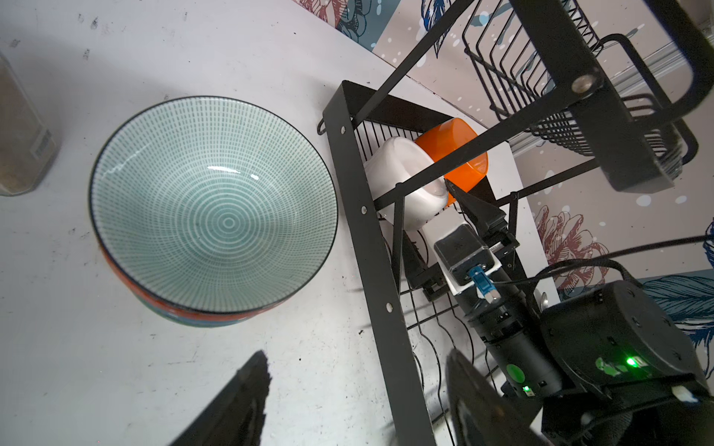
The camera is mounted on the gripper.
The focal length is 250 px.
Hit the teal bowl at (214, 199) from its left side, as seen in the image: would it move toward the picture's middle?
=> yes
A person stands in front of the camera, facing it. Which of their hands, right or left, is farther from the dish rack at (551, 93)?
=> right
